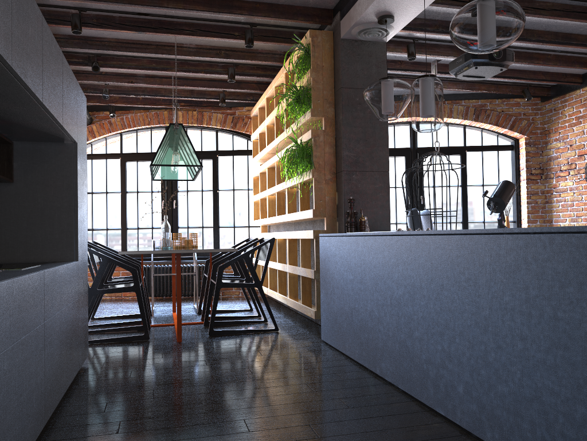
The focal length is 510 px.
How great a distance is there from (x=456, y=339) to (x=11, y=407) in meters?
1.70

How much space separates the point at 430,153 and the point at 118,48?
3.40 m

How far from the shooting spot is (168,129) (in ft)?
14.7

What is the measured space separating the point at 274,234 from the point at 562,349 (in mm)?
4098

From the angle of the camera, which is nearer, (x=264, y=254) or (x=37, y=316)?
(x=37, y=316)

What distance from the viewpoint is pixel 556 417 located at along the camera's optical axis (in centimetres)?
162

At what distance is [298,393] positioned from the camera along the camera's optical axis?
268 cm

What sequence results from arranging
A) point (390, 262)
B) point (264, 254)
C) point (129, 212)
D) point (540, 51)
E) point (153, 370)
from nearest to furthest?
point (390, 262) → point (153, 370) → point (264, 254) → point (540, 51) → point (129, 212)

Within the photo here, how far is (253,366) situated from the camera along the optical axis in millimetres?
3261

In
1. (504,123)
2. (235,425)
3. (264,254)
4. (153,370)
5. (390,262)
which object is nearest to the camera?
(235,425)

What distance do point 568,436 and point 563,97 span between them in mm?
6045

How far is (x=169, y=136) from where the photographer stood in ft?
14.8

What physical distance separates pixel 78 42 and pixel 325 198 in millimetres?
2757

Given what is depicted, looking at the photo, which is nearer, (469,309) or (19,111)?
(469,309)

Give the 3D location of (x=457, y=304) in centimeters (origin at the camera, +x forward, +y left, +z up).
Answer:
(215, -69, -34)

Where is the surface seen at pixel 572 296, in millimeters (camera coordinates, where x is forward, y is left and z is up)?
(1550, -850, -220)

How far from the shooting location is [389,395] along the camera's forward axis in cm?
262

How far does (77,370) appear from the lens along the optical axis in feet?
9.88

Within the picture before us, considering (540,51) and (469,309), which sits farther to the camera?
(540,51)

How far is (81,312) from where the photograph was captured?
317cm

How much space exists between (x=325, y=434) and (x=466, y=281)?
861 millimetres

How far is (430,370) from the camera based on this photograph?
7.78ft

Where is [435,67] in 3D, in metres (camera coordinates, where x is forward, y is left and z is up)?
(5.61, -1.57, 1.72)
